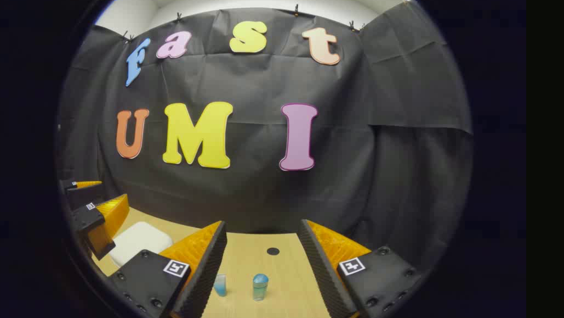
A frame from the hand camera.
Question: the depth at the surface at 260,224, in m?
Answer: 0.806 m

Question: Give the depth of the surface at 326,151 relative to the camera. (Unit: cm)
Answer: 80.0 cm

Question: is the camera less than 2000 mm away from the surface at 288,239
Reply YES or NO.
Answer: YES

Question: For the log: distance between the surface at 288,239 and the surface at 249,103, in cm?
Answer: 73.7 cm

